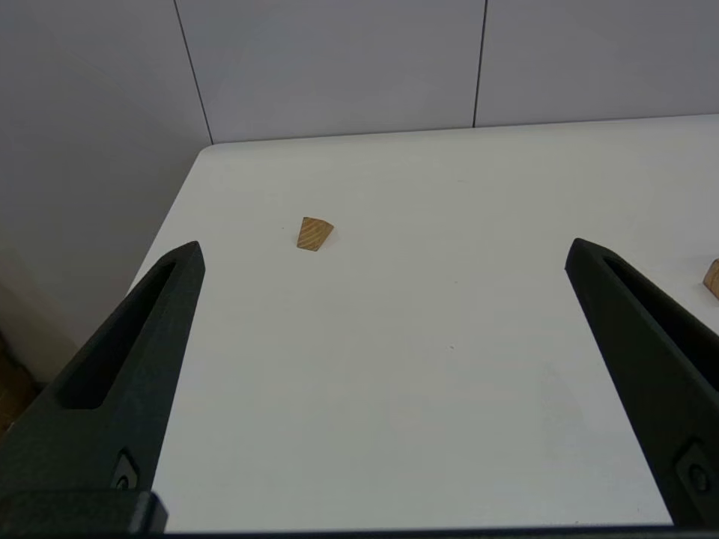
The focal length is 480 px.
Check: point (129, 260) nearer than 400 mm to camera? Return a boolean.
False
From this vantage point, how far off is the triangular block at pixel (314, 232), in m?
0.522 m.
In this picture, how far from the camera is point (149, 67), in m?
0.673 m.
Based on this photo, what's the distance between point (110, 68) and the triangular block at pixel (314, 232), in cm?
41.6 cm.
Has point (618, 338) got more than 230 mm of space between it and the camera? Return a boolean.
False
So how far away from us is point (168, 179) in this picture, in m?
0.792 m.
